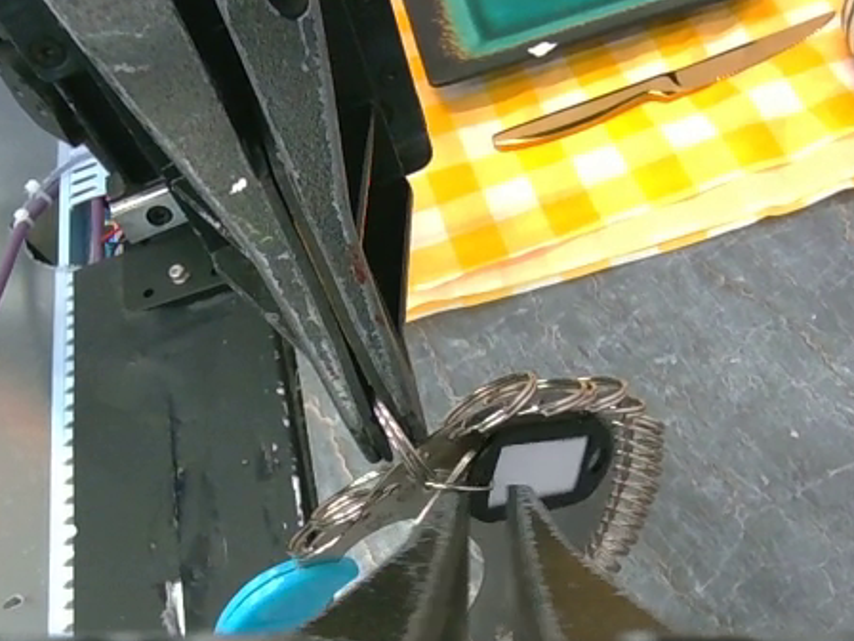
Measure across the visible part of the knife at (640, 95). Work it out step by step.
True size ≈ 19.6 cm
Edge pixels: (497, 147), (812, 33)
Size in the image = √((812 - 497)² + (147 - 33)²) = 335 px
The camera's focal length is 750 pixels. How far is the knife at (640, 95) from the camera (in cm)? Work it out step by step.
Depth = focal length × true size / size in the image = 750 × 19.6 / 335 = 43.9 cm
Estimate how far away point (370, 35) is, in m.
0.162
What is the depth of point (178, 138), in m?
0.127
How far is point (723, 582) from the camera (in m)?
0.308
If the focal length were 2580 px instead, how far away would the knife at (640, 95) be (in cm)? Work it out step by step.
Depth = focal length × true size / size in the image = 2580 × 19.6 / 335 = 150.9 cm
